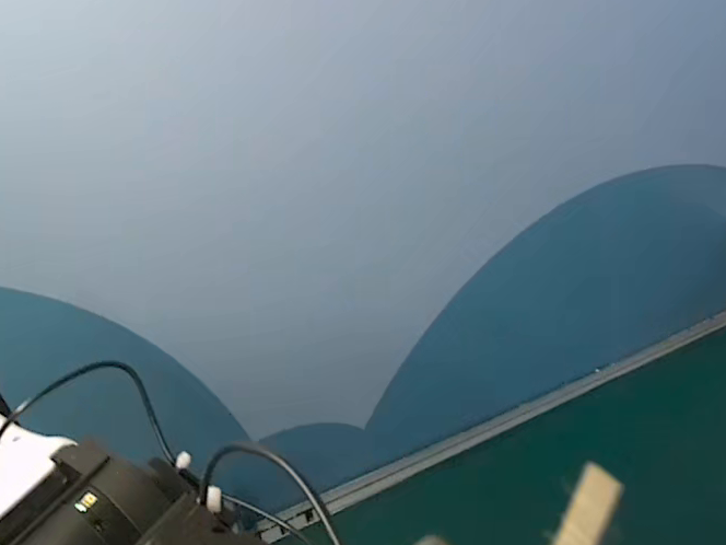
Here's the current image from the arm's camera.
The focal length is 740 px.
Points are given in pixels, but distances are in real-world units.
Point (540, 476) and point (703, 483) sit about 0.160 meters from each other.
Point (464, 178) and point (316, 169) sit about 0.163 meters from each other.
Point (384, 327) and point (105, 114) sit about 0.366 meters from each other.
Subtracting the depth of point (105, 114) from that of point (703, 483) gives 0.137 meters.
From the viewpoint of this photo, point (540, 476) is 0.810 meters away.
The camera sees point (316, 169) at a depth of 0.710 meters.
